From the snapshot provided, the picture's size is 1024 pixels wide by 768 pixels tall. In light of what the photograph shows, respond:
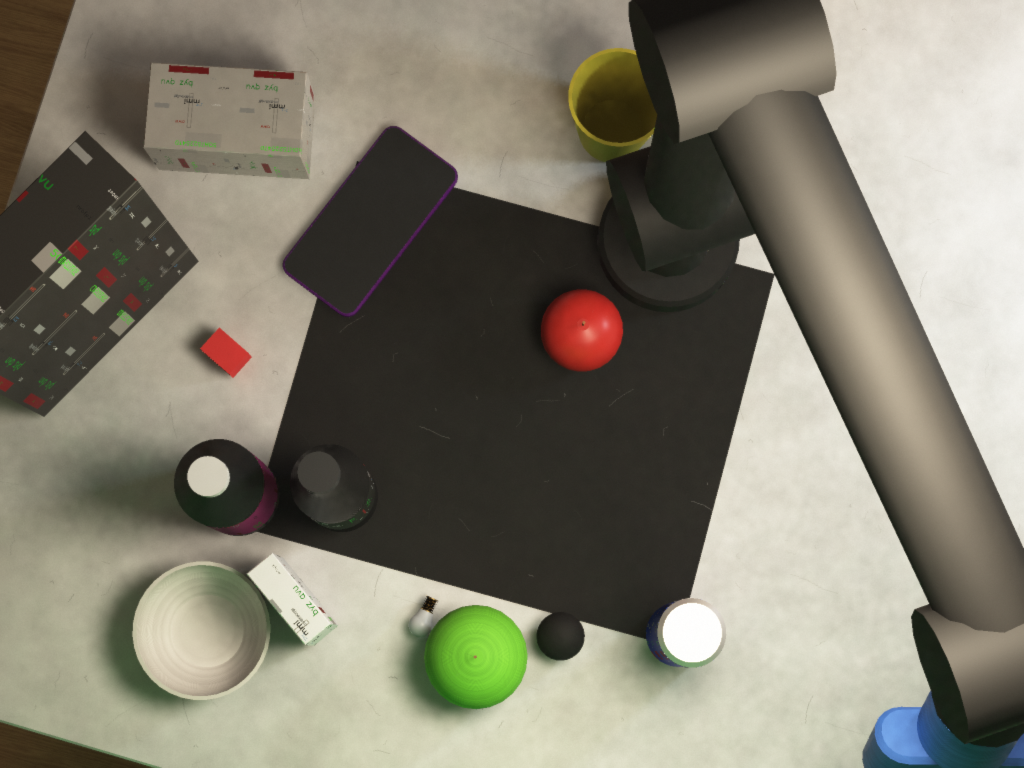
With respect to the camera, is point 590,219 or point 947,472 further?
point 590,219

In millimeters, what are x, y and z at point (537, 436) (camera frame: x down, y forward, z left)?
(44, 1739, -21)

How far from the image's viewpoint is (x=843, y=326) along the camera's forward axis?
1.239 m

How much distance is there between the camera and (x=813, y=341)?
1.259 meters

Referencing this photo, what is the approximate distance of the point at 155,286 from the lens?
1.707 metres

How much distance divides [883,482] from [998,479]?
1.624ft

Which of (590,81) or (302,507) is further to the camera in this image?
(590,81)

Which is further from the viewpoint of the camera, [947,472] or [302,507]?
[302,507]

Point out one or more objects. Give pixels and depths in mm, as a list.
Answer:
- block (226, 352): 1722 mm
- can (686, 633): 1585 mm

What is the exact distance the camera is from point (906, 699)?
1.712m

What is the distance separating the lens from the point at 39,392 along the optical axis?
65.72 inches

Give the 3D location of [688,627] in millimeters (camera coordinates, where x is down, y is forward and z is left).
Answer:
(187, 1585, -135)

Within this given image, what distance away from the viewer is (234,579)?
5.569 feet

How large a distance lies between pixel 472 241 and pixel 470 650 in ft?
1.162

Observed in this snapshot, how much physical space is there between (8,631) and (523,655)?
1.414 feet

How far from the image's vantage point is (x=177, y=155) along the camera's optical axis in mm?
1708

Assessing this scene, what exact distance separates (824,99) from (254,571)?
631 millimetres

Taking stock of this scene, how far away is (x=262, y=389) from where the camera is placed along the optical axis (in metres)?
1.743
